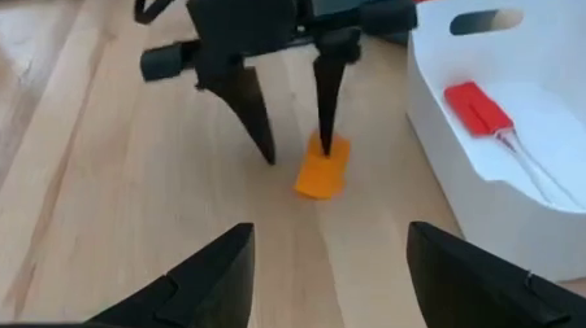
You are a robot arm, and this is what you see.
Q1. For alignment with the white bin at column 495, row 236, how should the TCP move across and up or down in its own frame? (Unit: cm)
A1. 9.5cm to the right, 5.4cm down

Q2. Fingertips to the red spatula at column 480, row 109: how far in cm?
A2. 26.2cm

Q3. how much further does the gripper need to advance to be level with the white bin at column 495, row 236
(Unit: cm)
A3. 9.4cm

